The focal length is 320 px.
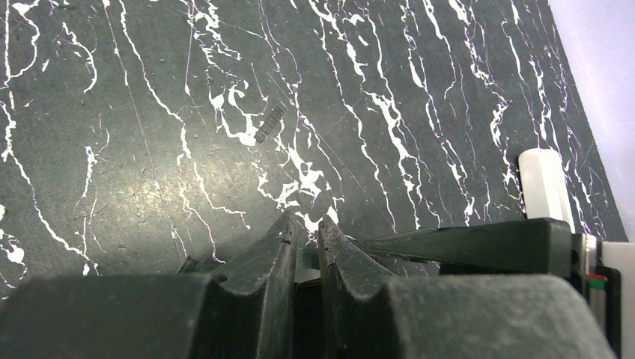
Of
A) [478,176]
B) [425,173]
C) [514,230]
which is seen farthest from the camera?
[478,176]

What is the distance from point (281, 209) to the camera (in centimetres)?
22.0

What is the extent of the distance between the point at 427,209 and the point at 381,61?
138 millimetres

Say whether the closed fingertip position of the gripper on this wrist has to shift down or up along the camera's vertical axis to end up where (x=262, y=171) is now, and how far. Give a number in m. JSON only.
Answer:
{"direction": "up", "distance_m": 0.025}

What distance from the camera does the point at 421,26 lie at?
327 mm

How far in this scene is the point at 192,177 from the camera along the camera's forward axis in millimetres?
195

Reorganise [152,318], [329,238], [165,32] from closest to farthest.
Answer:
[152,318] → [329,238] → [165,32]

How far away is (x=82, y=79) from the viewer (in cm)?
17.5

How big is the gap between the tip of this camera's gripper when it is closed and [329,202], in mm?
91

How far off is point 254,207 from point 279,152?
0.140 feet

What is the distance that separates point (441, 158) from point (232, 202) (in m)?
0.205

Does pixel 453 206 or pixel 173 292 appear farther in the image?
pixel 453 206

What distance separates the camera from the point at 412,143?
0.958ft

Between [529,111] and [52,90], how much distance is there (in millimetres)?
476

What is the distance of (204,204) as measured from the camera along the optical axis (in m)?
0.196

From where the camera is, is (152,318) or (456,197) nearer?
(152,318)

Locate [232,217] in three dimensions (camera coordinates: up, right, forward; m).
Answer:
(-0.022, -0.050, 0.203)

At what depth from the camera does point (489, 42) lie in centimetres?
38.5

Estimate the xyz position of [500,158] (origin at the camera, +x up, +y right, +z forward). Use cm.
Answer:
(2.7, 20.9, 35.6)

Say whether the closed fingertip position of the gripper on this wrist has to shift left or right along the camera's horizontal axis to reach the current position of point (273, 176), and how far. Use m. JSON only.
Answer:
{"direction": "left", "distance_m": 0.023}

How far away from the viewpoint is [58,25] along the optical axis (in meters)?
0.174

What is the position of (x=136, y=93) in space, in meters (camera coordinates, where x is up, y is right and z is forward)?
(0.052, -0.102, 0.188)

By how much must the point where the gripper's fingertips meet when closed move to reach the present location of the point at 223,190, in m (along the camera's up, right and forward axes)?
(0.013, -0.053, 0.053)

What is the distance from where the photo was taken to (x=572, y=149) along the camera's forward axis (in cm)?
44.6

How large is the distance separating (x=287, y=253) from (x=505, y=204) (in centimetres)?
32.1

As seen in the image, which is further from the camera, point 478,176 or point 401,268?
point 478,176

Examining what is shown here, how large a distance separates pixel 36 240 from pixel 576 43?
68.1 cm
